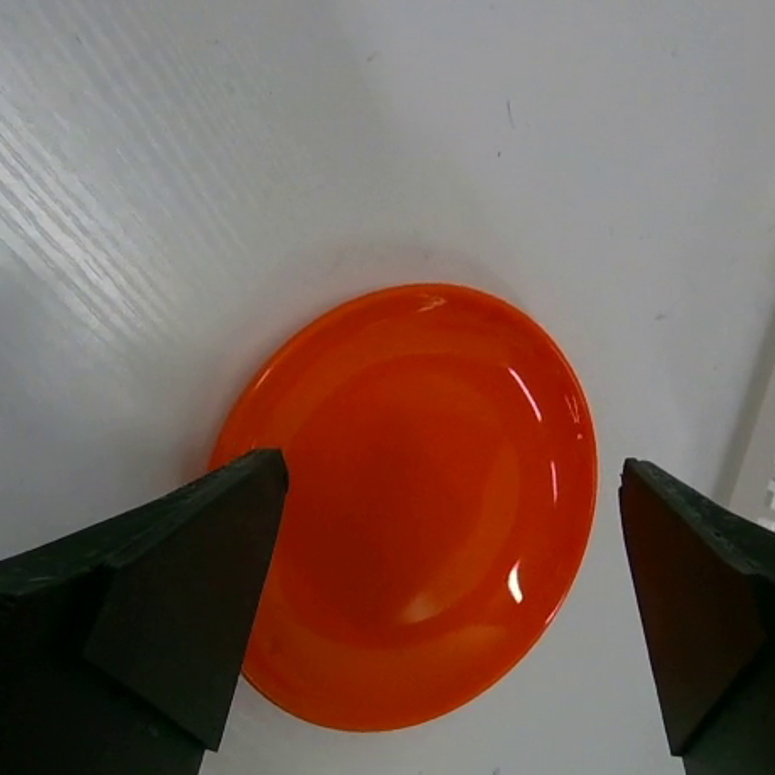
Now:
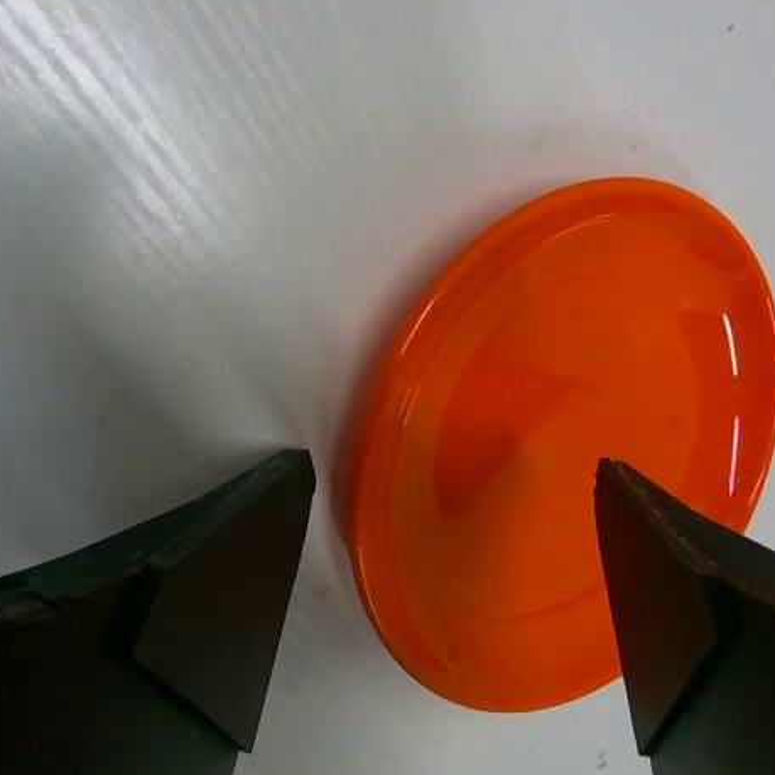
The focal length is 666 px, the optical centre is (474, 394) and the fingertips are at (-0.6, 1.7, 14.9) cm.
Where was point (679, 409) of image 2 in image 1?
[495, 461]
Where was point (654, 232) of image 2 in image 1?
[441, 324]
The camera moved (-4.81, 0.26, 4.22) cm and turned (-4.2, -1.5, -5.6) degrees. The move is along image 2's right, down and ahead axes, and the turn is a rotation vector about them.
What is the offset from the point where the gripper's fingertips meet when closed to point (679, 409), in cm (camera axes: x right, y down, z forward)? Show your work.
Match in image 1: (495, 461)
Lens distortion: small
Without the rotation = (495, 461) rotated by (4.2, 1.5, 5.6) degrees = (508, 415)
Parallax in x = 508 - 679 = -171 px
Pixels from centre = 508 - 474 = 34 px
Depth = (focal length × move right - pixels from centre × move ahead) / parallax = (666 × (-4.81) - 34 × 4.22) / (-171) = (-3203.46 - 143.48) / (-171) = -3346.94 / (-171) = 19.6 cm
Right of the camera = (x - centre x) × depth / focal length = (679 - 474) × 19.6 / 666 = 6.0 cm
Down from the camera = (y - centre y) × depth / focal length = (409 - 394) × 19.6 / 666 = 0.4 cm
Offset = (right, down, depth) - fingertips = (6.0, 0.4, 19.6) - (-0.6, 1.7, 14.9) = (6.6, -1.3, 4.7) cm
Would the fingertips close on that exact spot? no
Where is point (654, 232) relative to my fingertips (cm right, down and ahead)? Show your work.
Match in image 1: (441, 324)
Lens distortion: small
Without the rotation = (441, 324) rotated by (4.2, 1.5, 5.6) degrees = (468, 272)
Parallax in x = 468 - 654 = -186 px
Pixels from centre = 468 - 474 = -6 px
Depth = (focal length × move right - pixels from centre × move ahead) / parallax = (666 × (-4.81) - (-6) × 4.22) / (-186) = (-3203.46 - (-25.32)) / (-186) = -3178.14 / (-186) = 17.1 cm
Right of the camera = (x - centre x) × depth / focal length = (654 - 474) × 17.1 / 666 = 4.6 cm
Down from the camera = (y - centre y) × depth / focal length = (232 - 394) × 17.1 / 666 = -4.2 cm
Offset = (right, down, depth) - fingertips = (4.6, -4.2, 17.1) - (-0.6, 1.7, 14.9) = (5.2, -5.9, 2.2) cm
Would the fingertips close on that exact spot? no
